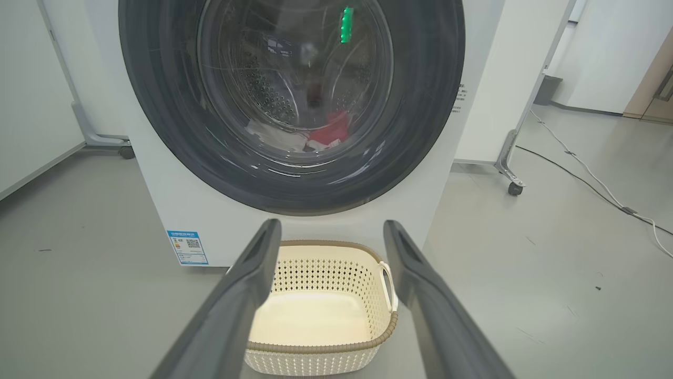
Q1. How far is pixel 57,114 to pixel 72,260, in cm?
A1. Around 65 cm

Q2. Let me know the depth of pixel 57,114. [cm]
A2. Around 90 cm

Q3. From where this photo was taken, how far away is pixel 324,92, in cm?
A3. Around 47 cm

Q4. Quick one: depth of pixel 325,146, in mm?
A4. Around 497 mm

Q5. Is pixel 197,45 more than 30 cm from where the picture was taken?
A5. Yes

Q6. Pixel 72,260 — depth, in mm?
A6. Around 649 mm

